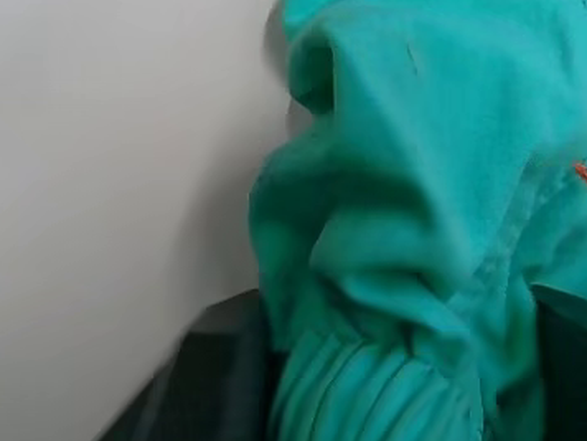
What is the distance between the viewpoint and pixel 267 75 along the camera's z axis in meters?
0.122

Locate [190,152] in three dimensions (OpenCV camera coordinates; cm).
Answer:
(-1.7, -1.1, 11.1)

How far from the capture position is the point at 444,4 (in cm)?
8.9

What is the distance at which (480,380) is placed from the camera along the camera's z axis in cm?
7.9

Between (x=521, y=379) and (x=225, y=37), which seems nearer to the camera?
(x=521, y=379)

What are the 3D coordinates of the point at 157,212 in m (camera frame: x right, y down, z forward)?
(-0.021, -0.001, 0.103)

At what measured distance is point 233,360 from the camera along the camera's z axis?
0.066 metres

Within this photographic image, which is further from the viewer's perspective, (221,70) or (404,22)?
(221,70)

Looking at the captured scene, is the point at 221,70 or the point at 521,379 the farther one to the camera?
the point at 221,70

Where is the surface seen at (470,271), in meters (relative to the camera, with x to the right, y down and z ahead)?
(0.020, 0.006, 0.072)

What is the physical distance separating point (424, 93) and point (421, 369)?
0.032 meters

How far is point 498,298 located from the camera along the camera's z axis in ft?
0.260

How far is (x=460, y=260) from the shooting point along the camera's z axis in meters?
0.071

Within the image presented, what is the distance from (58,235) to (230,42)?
0.163 ft

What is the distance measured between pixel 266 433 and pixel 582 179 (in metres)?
0.054

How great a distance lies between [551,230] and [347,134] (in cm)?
3.4

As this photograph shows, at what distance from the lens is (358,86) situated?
2.90 inches

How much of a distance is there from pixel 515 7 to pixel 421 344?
4.9cm

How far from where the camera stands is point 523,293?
0.273 ft

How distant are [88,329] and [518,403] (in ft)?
0.192

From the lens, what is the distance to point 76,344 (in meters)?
0.090
